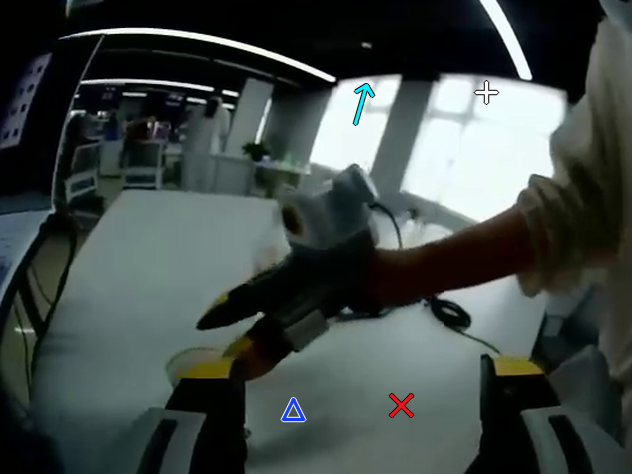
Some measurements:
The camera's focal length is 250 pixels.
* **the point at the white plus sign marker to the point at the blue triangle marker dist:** 3.26m.
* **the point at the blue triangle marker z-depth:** 0.22m.
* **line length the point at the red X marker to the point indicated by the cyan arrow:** 4.42m.
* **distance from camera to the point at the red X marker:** 0.25m.
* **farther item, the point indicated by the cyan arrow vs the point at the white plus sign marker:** The point indicated by the cyan arrow.
